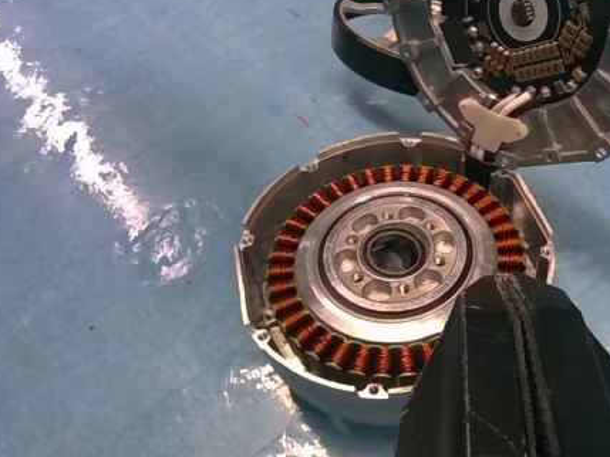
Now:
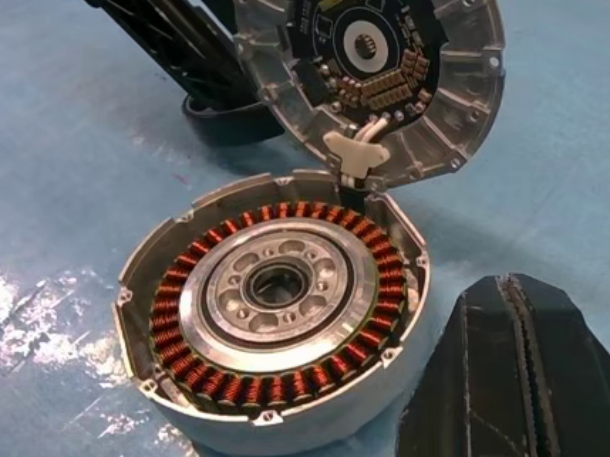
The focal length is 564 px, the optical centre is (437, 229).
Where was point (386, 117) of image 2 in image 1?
[530, 91]
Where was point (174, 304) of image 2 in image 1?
[291, 255]
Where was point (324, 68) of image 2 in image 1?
[473, 30]
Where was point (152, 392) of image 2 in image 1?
[265, 343]
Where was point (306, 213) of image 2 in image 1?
[429, 180]
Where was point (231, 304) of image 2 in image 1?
[345, 264]
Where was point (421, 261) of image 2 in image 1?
[545, 252]
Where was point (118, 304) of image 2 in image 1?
[240, 247]
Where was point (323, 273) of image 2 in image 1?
[441, 246]
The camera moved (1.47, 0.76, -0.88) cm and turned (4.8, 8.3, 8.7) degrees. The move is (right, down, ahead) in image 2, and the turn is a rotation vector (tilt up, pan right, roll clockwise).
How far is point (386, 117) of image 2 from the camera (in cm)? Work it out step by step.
In image 1: (530, 91)
Lens distortion: small
Without the rotation = (530, 91) rotated by (-4.8, -8.3, -8.7) degrees = (429, 135)
Disparity in x = 429 - 386 = 43 px
Pixels from centre = 429 - 437 = -8 px
Depth = (focal length * move right - pixels from centre * move ahead) / disparity = (564 * 1.47 - (-8) * (-0.88)) / 43 = (829.08 - 7.04) / 43 = 822.04 / 43 = 19.1 cm
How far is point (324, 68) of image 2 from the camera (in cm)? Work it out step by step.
In image 1: (473, 30)
Lens distortion: small
Without the rotation = (473, 30) rotated by (-4.8, -8.3, -8.7) degrees = (365, 84)
Disparity in x = 365 - 324 = 41 px
Pixels from centre = 365 - 437 = -72 px
Depth = (focal length * move right - pixels from centre * move ahead) / disparity = (564 * 1.47 - (-72) * (-0.88)) / 41 = (829.08 - 63.36) / 41 = 765.72 / 41 = 18.7 cm
